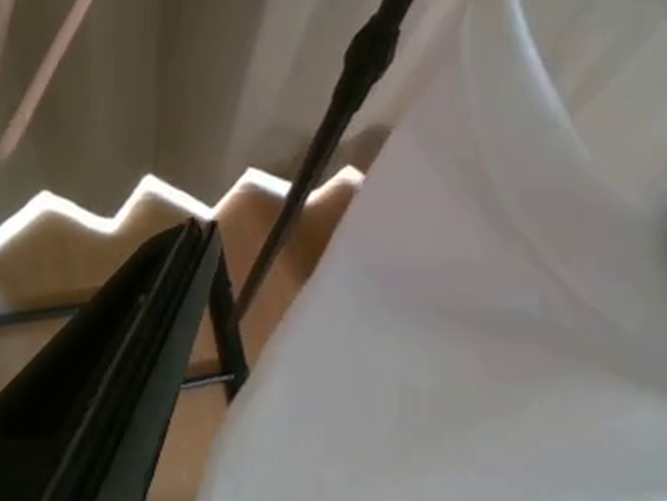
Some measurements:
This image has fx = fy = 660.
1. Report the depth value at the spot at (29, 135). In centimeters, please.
107.1cm.
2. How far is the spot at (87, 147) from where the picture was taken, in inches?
Estimated at 44.0in.
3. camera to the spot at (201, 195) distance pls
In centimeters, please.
Somewhere near 135.4cm.
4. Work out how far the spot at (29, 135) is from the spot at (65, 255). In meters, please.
It's about 0.267m.
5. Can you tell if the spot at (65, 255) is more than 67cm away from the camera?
yes
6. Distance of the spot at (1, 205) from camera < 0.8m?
no
